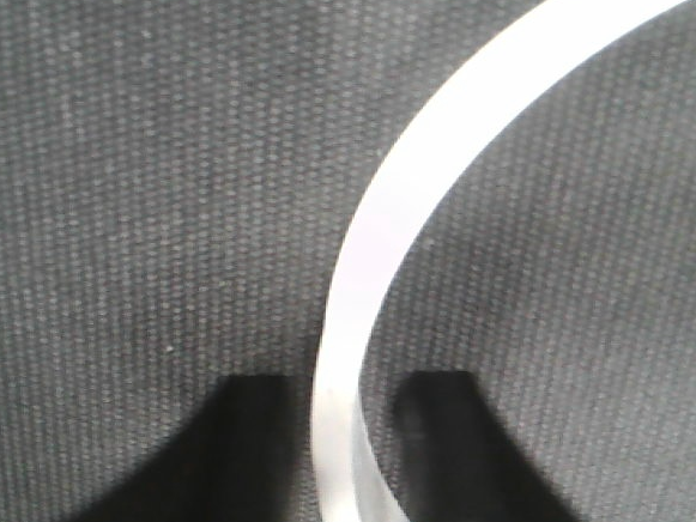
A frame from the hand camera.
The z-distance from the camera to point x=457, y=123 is 0.090 metres.
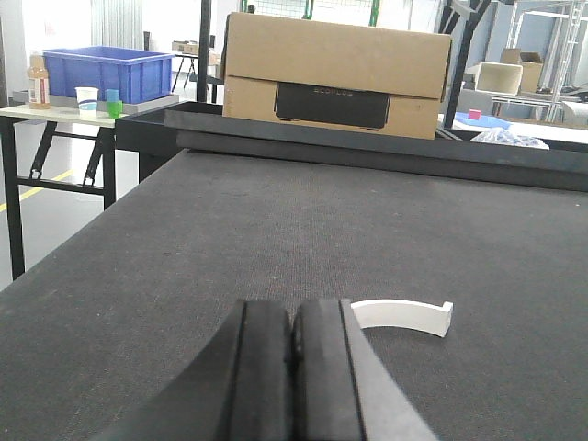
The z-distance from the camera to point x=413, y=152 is 0.974 metres.
